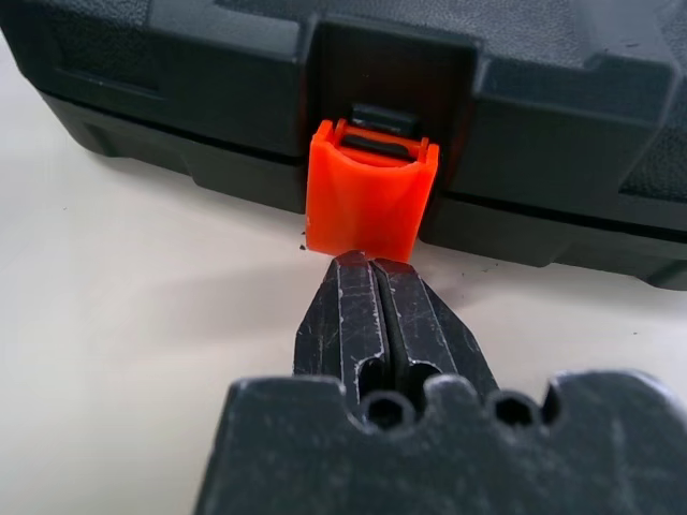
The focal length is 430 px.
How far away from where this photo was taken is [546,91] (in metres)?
0.083

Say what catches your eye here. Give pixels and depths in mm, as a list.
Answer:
- orange latch (370,193): 92 mm

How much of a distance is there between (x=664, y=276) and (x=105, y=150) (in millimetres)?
180

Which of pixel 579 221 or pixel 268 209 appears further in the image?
pixel 268 209

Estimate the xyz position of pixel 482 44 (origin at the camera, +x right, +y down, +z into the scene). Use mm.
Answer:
(28, -42, 85)

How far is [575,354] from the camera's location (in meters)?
0.115

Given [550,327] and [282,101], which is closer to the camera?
[282,101]

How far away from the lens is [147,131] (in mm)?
117

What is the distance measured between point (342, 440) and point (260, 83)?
0.250ft

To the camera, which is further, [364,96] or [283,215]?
[283,215]

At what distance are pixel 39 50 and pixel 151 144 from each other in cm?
3.4

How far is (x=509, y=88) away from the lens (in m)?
0.083

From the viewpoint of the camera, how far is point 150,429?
0.102 metres

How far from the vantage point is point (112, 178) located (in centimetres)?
14.5

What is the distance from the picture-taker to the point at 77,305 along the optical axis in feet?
0.389

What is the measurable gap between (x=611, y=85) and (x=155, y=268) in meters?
0.122

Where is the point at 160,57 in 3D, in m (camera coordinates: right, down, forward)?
(-0.041, -0.045, 0.095)

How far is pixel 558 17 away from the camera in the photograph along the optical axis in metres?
0.091
